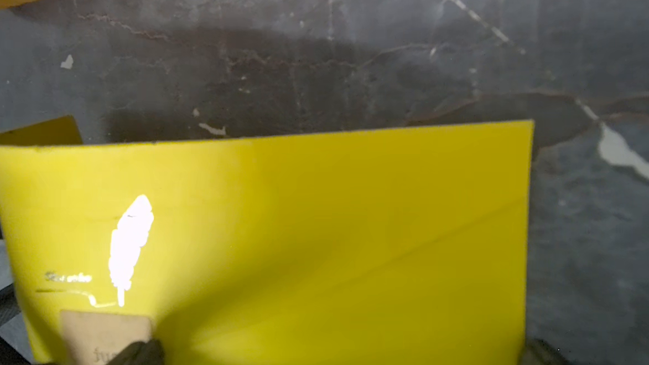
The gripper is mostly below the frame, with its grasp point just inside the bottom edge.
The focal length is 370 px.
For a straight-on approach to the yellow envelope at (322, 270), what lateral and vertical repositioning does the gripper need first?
0.5 cm left; 2.1 cm up.

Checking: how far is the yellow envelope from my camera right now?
About 9.3 cm.

